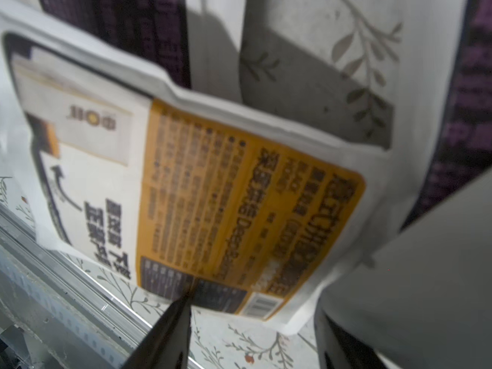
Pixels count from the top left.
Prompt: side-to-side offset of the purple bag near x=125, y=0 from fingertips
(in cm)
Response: Left by 3.5 cm.

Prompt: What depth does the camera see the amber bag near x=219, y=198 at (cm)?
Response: Roughly 6.7 cm.

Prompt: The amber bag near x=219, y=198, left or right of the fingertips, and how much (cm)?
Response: Left by 1.0 cm.

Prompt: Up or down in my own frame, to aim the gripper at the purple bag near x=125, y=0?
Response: Up.

